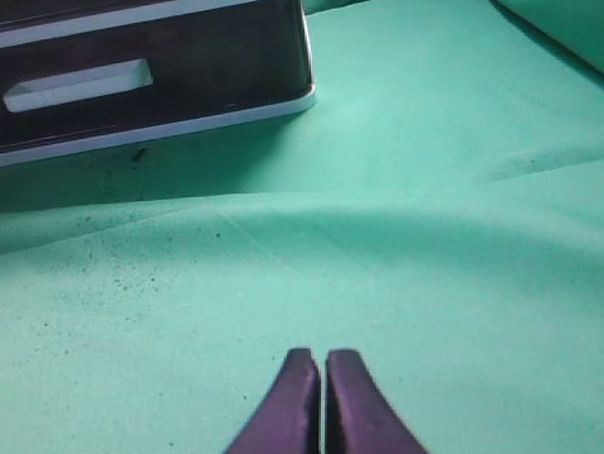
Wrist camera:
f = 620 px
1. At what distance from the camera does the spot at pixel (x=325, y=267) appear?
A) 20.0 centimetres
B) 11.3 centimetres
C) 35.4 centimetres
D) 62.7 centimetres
C)
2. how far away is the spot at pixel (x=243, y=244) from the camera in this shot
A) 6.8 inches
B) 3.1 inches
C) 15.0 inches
C)
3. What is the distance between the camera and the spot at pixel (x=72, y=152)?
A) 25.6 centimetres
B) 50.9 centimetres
B)
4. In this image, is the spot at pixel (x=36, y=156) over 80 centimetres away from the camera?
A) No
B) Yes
A)
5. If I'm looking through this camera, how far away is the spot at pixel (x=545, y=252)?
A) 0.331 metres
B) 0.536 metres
A)
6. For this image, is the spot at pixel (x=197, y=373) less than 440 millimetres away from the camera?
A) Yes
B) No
A)
